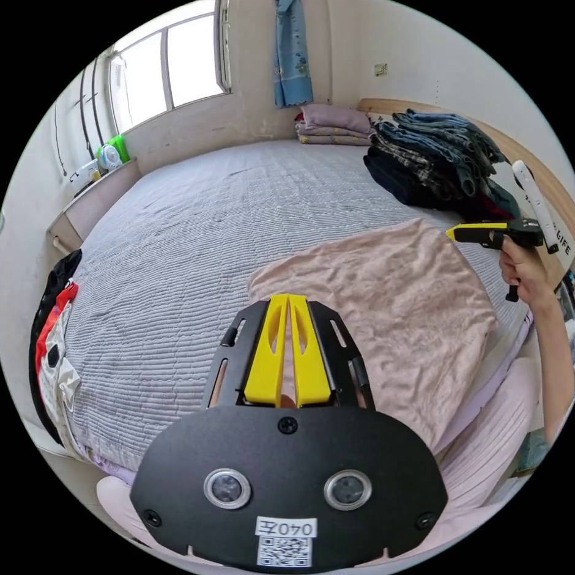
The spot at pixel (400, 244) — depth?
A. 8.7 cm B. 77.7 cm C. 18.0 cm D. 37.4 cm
D.
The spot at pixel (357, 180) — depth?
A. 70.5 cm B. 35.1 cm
A.
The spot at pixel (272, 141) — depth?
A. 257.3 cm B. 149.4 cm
B.
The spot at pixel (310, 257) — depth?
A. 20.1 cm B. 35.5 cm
B.
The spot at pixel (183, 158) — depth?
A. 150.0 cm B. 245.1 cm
A.
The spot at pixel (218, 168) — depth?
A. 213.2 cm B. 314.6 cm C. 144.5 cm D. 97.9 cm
D.
